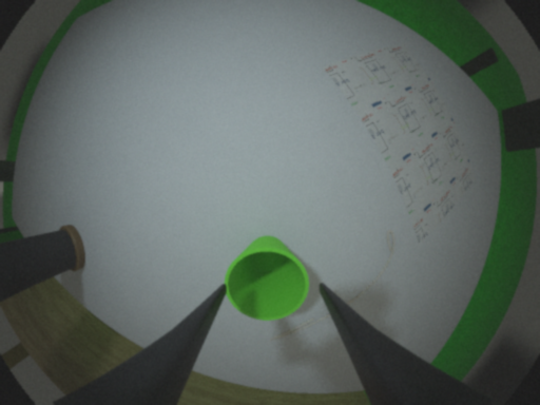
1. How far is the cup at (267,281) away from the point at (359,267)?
0.125 meters.
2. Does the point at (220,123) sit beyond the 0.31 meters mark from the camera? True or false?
False.
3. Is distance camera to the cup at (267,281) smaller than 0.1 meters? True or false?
False.
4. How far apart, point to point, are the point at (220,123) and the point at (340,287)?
0.262 meters.
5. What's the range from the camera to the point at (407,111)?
0.217 meters.
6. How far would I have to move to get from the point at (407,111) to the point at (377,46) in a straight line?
0.125 meters.
